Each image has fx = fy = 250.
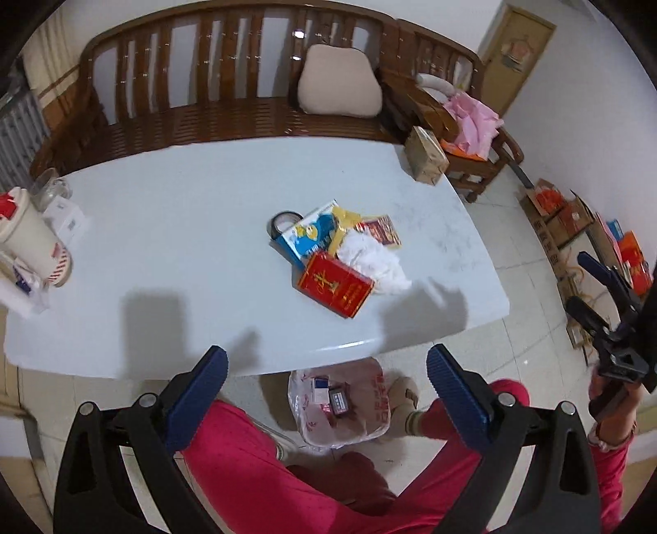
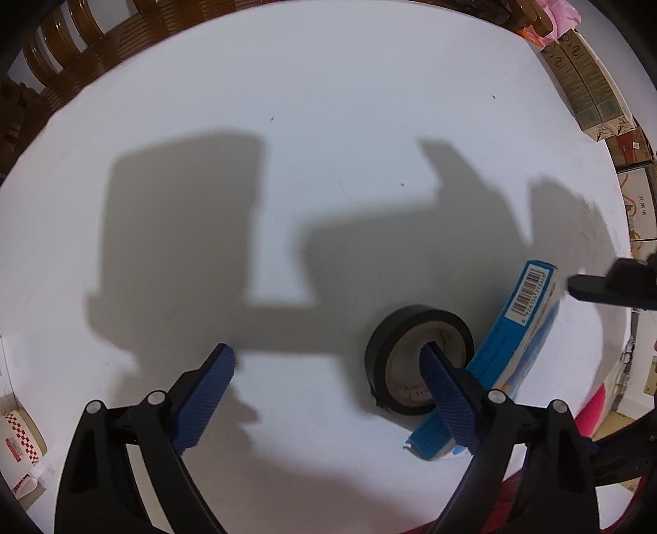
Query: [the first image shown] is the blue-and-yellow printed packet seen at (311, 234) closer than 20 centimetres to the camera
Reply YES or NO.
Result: NO
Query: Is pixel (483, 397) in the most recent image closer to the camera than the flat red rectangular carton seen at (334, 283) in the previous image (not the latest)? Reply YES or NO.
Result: YES
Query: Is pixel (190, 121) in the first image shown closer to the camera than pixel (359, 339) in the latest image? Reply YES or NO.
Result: NO
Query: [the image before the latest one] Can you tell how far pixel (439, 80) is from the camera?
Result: 100.9 centimetres
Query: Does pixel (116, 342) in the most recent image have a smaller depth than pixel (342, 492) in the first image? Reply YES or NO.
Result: YES
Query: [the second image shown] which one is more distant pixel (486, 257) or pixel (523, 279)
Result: pixel (486, 257)
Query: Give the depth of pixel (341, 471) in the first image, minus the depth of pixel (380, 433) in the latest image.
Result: 41.5 centimetres
